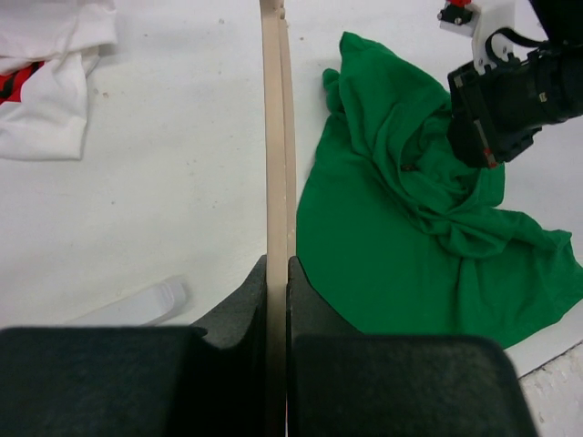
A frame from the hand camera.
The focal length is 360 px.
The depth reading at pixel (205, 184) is 0.392 m.
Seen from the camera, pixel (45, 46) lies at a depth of 0.364 m.
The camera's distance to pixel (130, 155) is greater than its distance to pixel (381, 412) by 0.353 m.
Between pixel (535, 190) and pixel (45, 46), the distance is 0.614 m.
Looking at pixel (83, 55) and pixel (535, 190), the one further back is pixel (535, 190).
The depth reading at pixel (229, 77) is 0.443 m.
